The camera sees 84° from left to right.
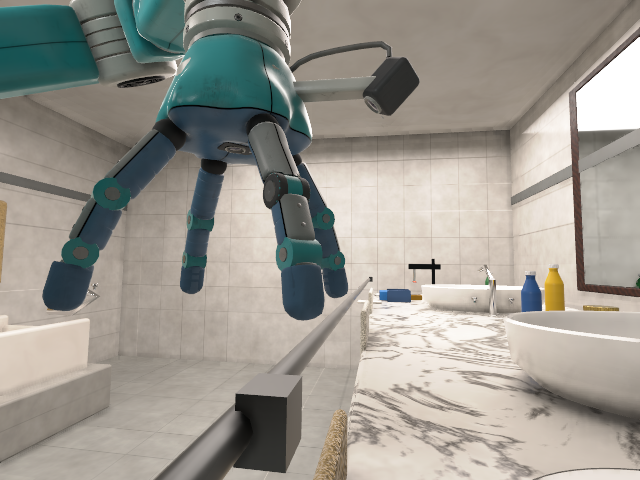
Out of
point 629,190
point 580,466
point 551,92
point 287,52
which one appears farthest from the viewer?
point 551,92

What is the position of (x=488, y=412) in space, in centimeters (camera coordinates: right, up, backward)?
(27.5, -28.1, -57.7)

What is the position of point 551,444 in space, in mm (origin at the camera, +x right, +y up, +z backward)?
(310, -274, -474)

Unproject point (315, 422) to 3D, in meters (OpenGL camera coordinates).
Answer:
(-0.033, -1.351, -2.619)

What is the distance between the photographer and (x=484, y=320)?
1628 millimetres

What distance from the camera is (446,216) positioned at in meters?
3.972

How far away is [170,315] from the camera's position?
14.497 feet

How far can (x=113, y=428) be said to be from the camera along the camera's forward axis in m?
2.480

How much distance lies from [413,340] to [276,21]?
1109 millimetres

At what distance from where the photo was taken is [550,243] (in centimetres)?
300.6

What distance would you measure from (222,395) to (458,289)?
2317mm

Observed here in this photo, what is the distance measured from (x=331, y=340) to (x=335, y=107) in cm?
252.5

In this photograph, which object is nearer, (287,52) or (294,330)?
(287,52)

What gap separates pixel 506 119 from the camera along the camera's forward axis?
12.039 feet

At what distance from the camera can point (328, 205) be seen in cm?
420.2

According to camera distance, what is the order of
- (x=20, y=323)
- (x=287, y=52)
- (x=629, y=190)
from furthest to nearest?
(x=20, y=323)
(x=629, y=190)
(x=287, y=52)

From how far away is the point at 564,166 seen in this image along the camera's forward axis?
2779 millimetres

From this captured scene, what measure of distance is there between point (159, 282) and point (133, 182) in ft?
15.642

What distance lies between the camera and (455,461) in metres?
0.429

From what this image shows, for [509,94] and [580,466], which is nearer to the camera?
[580,466]

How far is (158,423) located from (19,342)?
105.4cm

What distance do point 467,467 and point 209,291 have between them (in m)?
4.248

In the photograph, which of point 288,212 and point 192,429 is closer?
point 288,212
